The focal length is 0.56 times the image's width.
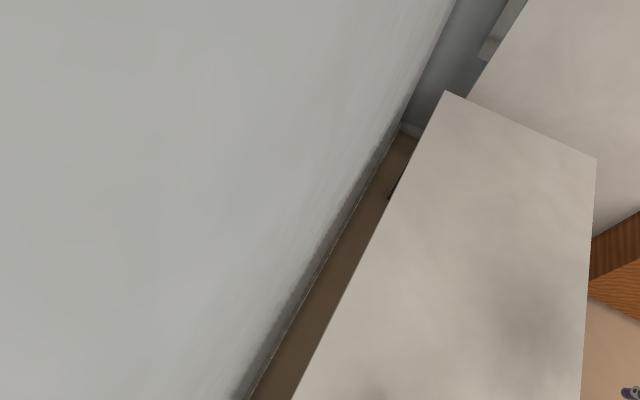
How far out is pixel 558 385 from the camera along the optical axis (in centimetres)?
104.6

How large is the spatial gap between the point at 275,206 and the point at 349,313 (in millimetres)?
706

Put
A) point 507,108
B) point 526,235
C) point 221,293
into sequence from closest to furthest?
1. point 221,293
2. point 526,235
3. point 507,108

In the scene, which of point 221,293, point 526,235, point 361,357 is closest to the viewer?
point 221,293

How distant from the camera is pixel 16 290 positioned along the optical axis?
0.459 ft

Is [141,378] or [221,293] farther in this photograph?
[221,293]

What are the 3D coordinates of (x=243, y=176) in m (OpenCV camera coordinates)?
(-0.063, -0.019, 0.302)

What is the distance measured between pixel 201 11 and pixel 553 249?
1464mm

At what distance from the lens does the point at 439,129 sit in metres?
1.544

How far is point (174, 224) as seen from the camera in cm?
23.1

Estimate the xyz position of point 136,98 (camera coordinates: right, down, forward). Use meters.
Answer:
(-0.075, -0.041, 0.149)

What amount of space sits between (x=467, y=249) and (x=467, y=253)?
0.051 feet

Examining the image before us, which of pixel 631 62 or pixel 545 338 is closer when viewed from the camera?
pixel 545 338

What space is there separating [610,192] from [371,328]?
1.635 meters

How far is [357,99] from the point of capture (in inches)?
24.19

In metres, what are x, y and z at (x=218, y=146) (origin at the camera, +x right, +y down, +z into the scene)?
(-0.065, -0.034, 0.235)

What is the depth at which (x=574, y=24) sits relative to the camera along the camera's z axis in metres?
1.443

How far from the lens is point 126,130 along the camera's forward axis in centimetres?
15.2

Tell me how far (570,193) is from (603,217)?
2.594ft

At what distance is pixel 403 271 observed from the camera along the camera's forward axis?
3.815 feet

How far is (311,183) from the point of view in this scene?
1.965 feet

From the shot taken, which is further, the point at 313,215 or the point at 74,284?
the point at 313,215

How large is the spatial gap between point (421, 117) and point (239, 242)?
2240mm
